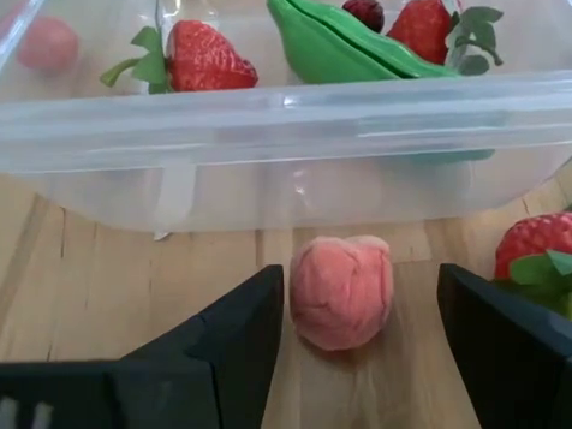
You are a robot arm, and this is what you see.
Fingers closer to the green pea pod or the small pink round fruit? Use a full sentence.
Measured against the small pink round fruit and the green pea pod, the gripper tips sit closer to the small pink round fruit.
